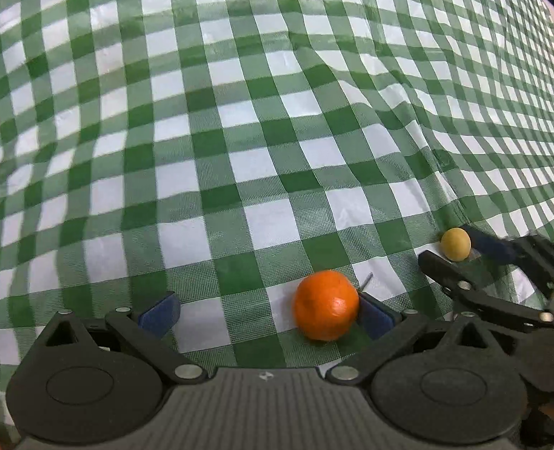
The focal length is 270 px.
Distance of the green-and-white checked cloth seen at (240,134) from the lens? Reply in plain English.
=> Roughly 217 mm from the viewpoint.
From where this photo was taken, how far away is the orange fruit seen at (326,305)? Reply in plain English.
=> I'd estimate 128 mm.
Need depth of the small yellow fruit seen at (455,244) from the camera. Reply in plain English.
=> Looks like 172 mm.
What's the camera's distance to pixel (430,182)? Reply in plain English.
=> It's about 207 mm away.
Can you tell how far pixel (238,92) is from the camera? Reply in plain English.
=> 233 mm.
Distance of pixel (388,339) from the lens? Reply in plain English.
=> About 75 mm from the camera.
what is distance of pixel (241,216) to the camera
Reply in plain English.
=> I'd say 181 mm.
